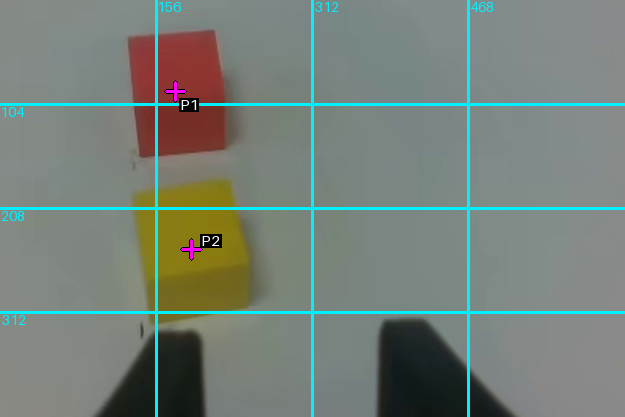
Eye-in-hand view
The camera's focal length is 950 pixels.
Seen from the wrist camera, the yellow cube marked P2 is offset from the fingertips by 0.019 meters to the left.
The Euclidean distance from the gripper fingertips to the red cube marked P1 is 0.301 meters.
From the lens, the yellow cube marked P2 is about 0.369 meters away.
